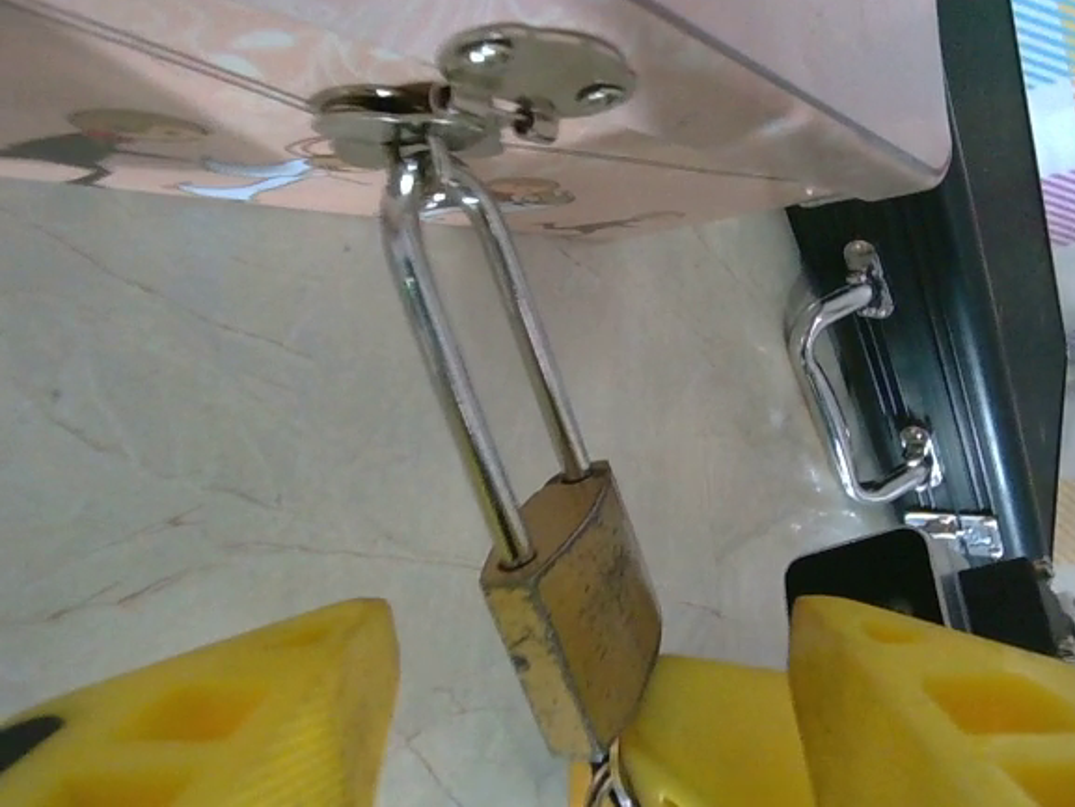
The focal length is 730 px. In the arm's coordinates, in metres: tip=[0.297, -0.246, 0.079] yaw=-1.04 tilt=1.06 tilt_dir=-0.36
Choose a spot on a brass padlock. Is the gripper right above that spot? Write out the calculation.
Brass padlock: pixel (565, 584)
Where the gripper would land: (591, 639)
Error right in the picture ≈ -0.007 m
Error up in the picture ≈ 0.008 m
Picture right, in the arm's axes = (cos(yaw), sin(yaw)) = (cos(-1.04), sin(-1.04)) = (0.506, -0.862)
Picture up, in the arm's axes = (-sin(yaw), cos(yaw)) = (0.862, 0.506)
Move = error right × picture right + error up × picture up = -0.007 × (0.506, -0.862) + 0.008 × (0.862, 0.506) = (0.003, 0.010) m
New position = tip + move = (0.297, -0.246) + (0.003, 0.010) = (0.300, -0.236) m
Distance to move = √(0.003² + 0.010²) = 0.010 m
Lined up (within 0.02 m)? 0.010 < 0.02, so yes
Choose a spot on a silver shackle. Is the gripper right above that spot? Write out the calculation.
Silver shackle: pixel (423, 172)
Where the gripper would land: (591, 639)
Error right in the picture ≈ -0.024 m
Error up in the picture ≈ 0.054 m
Picture right, in the arm's axes = (cos(yaw), sin(yaw)) = (cos(-1.04), sin(-1.04)) = (0.506, -0.862)
Picture up, in the arm's axes = (-sin(yaw), cos(yaw)) = (0.862, 0.506)
Move = error right × picture right + error up × picture up = -0.024 × (0.506, -0.862) + 0.054 × (0.862, 0.506) = (0.034, 0.048) m
New position = tip + move = (0.297, -0.246) + (0.034, 0.048) = (0.331, -0.198) m
Distance to move = √(0.034² + 0.048²) = 0.059 m
Lined up (within 0.02 m)? 0.059 ≥ 0.02, so no
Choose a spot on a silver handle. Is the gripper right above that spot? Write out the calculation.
Silver handle: pixel (867, 295)
Where the gripper would land: (591, 639)
Error right in the picture ≈ 0.207 m
Error up in the picture ≈ 0.082 m
Picture right, in the arm's axes = (cos(yaw), sin(yaw)) = (cos(-1.04), sin(-1.04)) = (0.506, -0.862)
Picture up, in the arm's axes = (-sin(yaw), cos(yaw)) = (0.862, 0.506)
Move = error right × picture right + error up × picture up = 0.207 × (0.506, -0.862) + 0.082 × (0.862, 0.506) = (0.175, -0.137) m
New position = tip + move = (0.297, -0.246) + (0.175, -0.137) = (0.472, -0.383) m
Distance to move = √(0.175² + (-0.137)²) = 0.222 m
Lined up (within 0.02 m)? 0.222 ≥ 0.02, so no
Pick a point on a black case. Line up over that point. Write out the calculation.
Black case: pixel (966, 358)
Where the gripper would land: (591, 639)
Error right in the picture ≈ 0.246 m
Error up in the picture ≈ 0.060 m
Picture right, in the arm's axes = (cos(yaw), sin(yaw)) = (cos(-1.04), sin(-1.04)) = (0.506, -0.862)
Picture up, in the arm's axes = (-sin(yaw), cos(yaw)) = (0.862, 0.506)
Move = error right × picture right + error up × picture up = 0.246 × (0.506, -0.862) + 0.060 × (0.862, 0.506) = (0.176, -0.182) m
New position = tip + move = (0.297, -0.246) + (0.176, -0.182) = (0.473, -0.428) m
Distance to move = √(0.176² + (-0.182)²) = 0.253 m
Lined up to begin with (within 0.02 m)? 0.253 ≥ 0.02, so no
